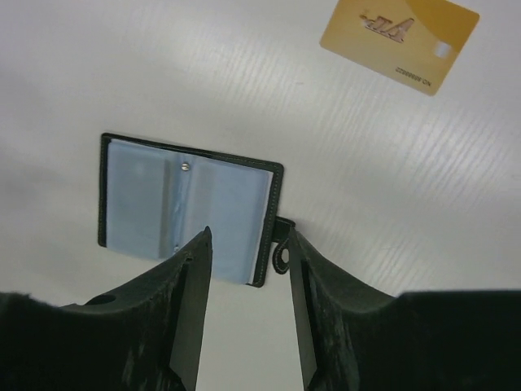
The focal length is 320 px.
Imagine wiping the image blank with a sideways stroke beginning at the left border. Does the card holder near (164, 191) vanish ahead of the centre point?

yes

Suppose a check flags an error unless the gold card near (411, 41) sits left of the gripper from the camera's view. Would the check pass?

no

